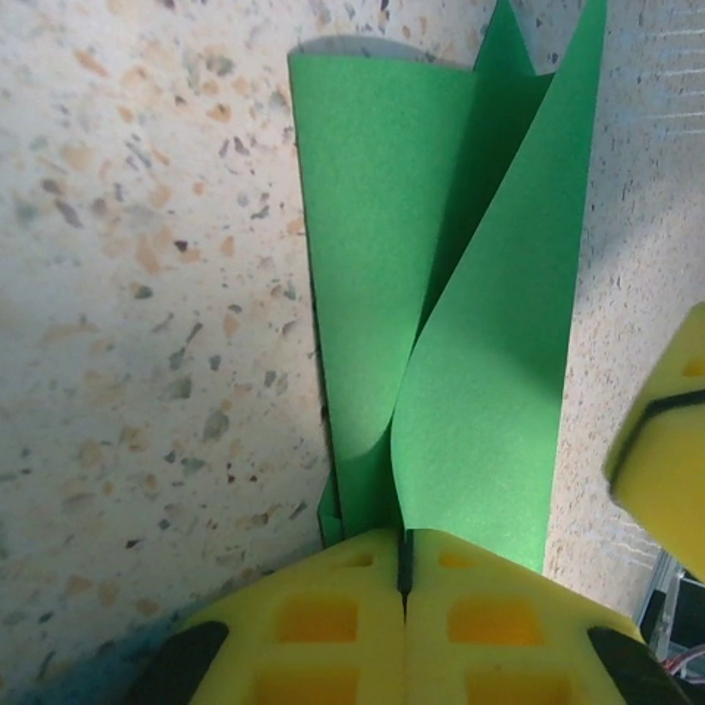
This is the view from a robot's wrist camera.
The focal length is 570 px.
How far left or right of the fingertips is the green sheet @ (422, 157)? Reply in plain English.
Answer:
From here, 0.002 meters to the right.
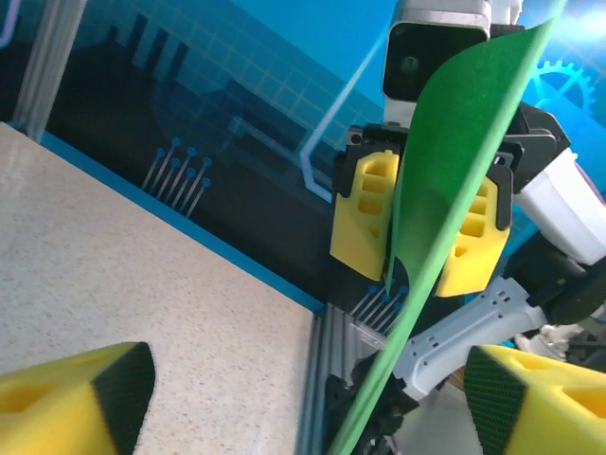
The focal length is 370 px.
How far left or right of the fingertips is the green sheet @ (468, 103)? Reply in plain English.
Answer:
From here, 0.042 meters to the right.
